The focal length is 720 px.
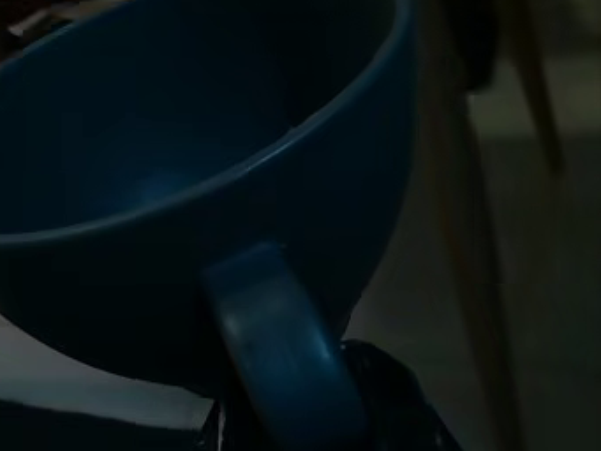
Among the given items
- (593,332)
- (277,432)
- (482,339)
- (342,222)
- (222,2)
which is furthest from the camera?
(593,332)

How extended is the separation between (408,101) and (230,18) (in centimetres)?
6.9

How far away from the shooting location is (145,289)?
0.092m

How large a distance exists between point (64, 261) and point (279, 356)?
3.1cm

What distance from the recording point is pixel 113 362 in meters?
0.129

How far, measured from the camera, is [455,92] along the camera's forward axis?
610 millimetres

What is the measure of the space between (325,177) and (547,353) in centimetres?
90.4

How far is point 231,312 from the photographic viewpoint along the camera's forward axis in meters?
0.083

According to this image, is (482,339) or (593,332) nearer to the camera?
(482,339)

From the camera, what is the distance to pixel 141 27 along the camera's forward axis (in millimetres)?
165

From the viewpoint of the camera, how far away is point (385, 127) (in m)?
0.101

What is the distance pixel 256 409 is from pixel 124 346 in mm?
39

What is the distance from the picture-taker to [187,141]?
0.178m

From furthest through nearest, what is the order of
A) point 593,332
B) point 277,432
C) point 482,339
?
point 593,332 > point 482,339 > point 277,432

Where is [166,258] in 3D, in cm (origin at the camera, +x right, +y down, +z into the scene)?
(-1.7, 0.4, 8.9)

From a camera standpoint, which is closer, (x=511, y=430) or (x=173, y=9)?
(x=173, y=9)

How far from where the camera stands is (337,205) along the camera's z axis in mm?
99

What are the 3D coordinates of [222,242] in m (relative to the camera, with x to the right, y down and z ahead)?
(-0.010, 0.002, 0.090)

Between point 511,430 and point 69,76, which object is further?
point 511,430

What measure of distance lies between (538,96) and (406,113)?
1.070 meters

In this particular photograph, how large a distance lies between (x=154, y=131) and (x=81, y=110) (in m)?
0.018

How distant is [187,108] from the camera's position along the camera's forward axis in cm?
17.5

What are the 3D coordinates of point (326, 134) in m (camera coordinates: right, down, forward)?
(0.003, -0.011, 0.091)
